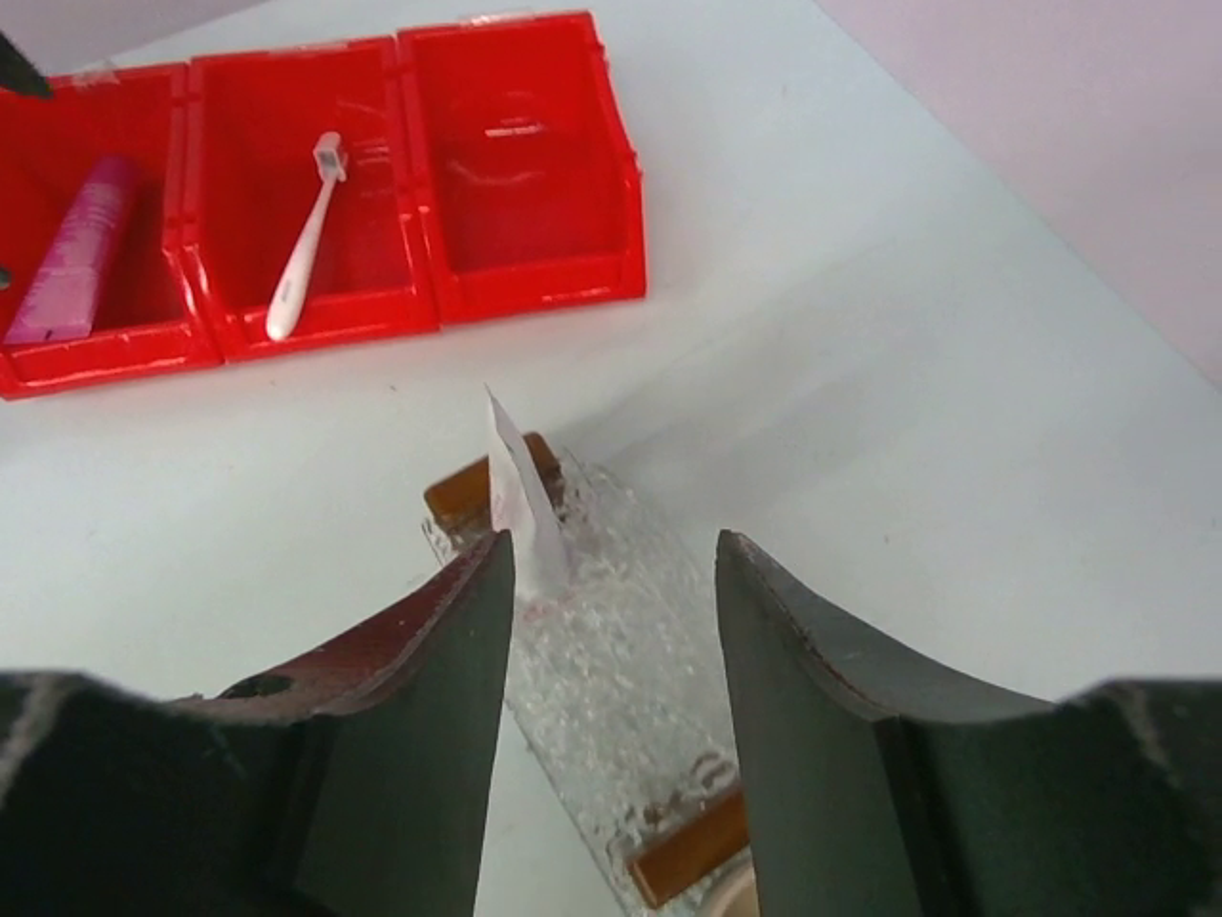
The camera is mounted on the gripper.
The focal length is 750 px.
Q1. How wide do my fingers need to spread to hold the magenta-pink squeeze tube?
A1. It's about 3.4 centimeters across.

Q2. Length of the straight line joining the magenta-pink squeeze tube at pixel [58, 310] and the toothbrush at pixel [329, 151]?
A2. Around 18.2 centimeters, point to point.

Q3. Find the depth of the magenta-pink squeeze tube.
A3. Estimated at 40.8 centimeters.

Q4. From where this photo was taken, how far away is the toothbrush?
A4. The depth is 47.5 centimeters.

